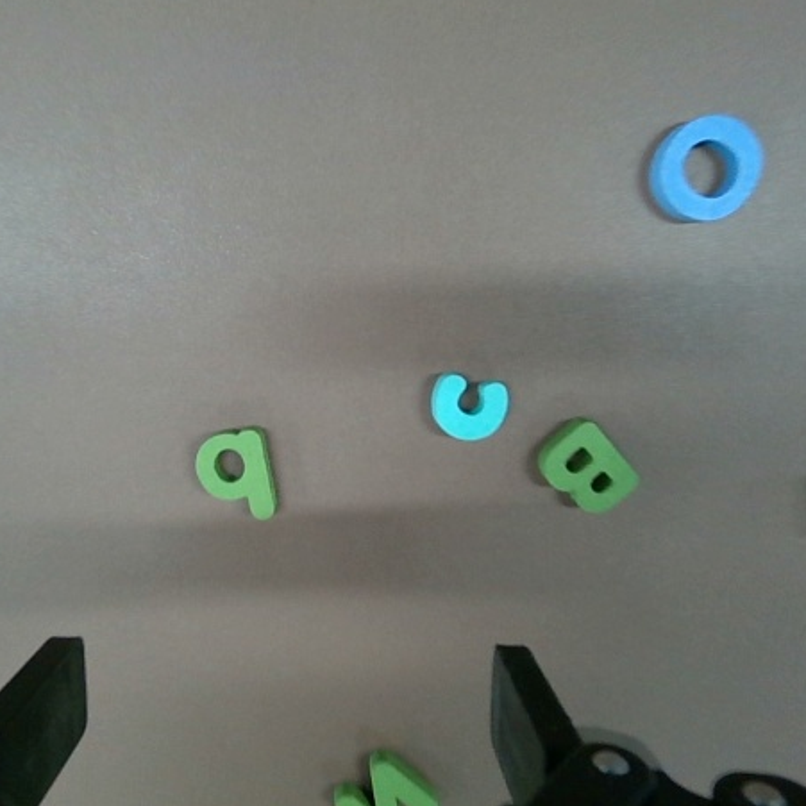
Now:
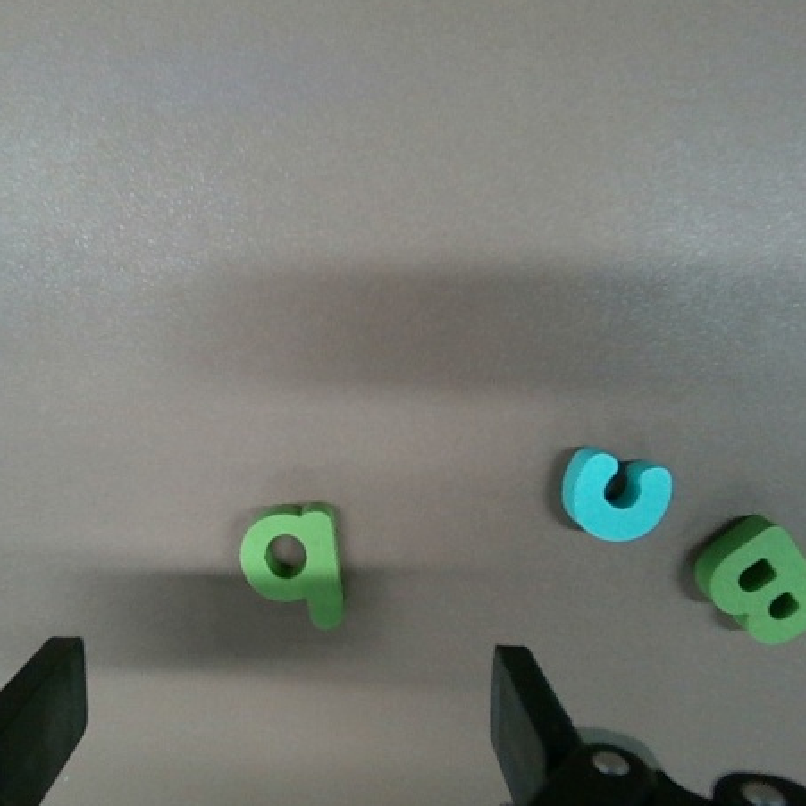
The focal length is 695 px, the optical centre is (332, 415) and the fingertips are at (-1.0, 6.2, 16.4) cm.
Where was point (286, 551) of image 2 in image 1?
[229, 461]
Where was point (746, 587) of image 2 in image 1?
[571, 469]
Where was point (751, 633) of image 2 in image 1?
[580, 504]
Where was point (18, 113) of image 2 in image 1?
[16, 156]
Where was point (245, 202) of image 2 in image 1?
[183, 209]
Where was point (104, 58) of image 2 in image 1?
[74, 112]
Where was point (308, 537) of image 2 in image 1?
[244, 450]
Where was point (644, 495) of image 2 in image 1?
[487, 404]
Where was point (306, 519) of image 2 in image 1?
[242, 436]
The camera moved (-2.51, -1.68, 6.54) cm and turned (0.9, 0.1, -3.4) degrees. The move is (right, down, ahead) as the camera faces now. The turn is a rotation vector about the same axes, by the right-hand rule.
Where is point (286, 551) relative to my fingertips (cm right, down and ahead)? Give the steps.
Same point in image 1: (229, 461)
Lens distortion: small
Without the rotation = (229, 461) rotated by (-0.9, -0.1, 3.4) degrees = (225, 466)
Shift in y = 466 − 551 = -85 px
Pixels from centre = 466 − 415 = 51 px
Depth = (focal length × move down − pixels from centre × move ahead) / shift = (695 × (-1.68) − 51 × 6.54) / (-85) = (-1167.6 − 333.54) / (-85) = -1501.14 / (-85) = 17.7 cm
Right of the camera = (x − centre x) × depth / focal length = (286 − 332) × 17.7 / 695 = -1.2 cm
Down from the camera = (y − centre y) × depth / focal length = (551 − 415) × 17.7 / 695 = 3.5 cm
From the fingertips = (right, down, depth) − fingertips = (-1.2, 3.5, 17.7) − (-1.0, 6.2, 16.4) = (-0.2, -2.7, 1.3) cm
Would closing now pinch that exact spot? no
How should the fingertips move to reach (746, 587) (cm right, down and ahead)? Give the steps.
Same point in image 1: (571, 469)
Lens distortion: small
Without the rotation = (571, 469) rotated by (-0.9, -0.1, 3.4) degrees = (566, 494)
Shift in x = 566 − 746 = -180 px
Pixels from centre = 566 − 332 = 234 px
Depth = (focal length × move right − pixels from centre × move ahead) / shift = (695 × (-2.51) − 234 × 6.54) / (-180) = (-1744.45 − 1530.36) / (-180) = -3274.81 / (-180) = 18.2 cm
Right of the camera ≈ 11.0 cm
Down from the camera ≈ 4.6 cm
From the fingertips = (right, down, depth) − fingertips = (11.0, 4.6, 18.2) − (-1.0, 6.2, 16.4) = (12.0, -1.6, 1.8) cm
Would closing now pinch that exact spot? no
